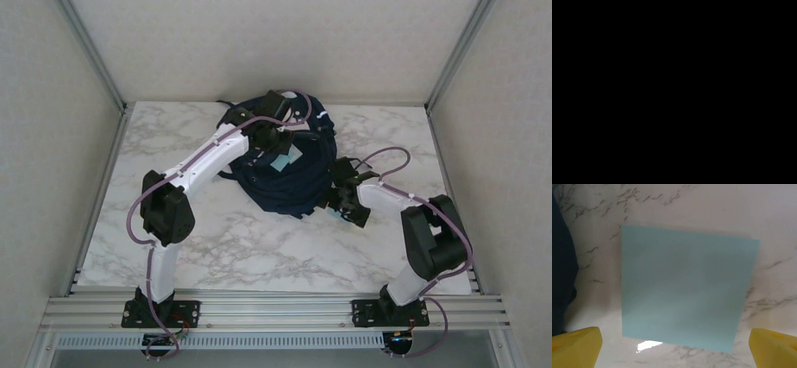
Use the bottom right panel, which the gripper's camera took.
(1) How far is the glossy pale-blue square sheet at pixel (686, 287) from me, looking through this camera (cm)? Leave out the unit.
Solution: 9.8
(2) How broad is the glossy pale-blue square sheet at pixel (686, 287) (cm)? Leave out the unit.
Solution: 8.1
